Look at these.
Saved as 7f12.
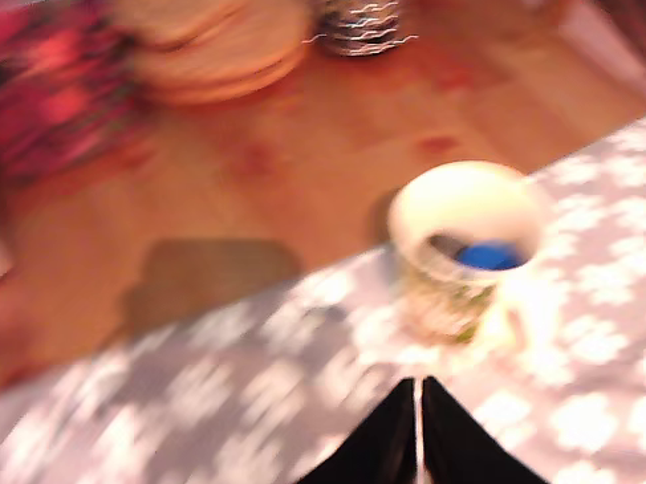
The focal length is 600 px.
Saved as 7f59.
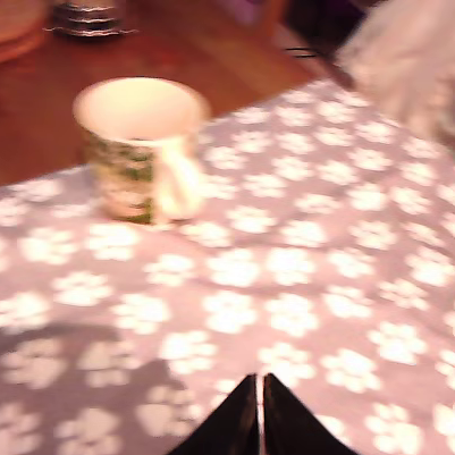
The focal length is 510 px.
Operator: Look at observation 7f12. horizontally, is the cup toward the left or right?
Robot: right
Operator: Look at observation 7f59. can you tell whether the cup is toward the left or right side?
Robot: left
